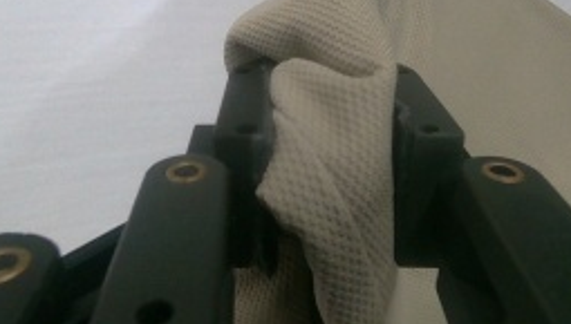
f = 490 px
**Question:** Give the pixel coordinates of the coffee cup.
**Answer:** not in this picture

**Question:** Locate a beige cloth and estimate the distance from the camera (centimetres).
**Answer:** [348, 103], 9.1 centimetres

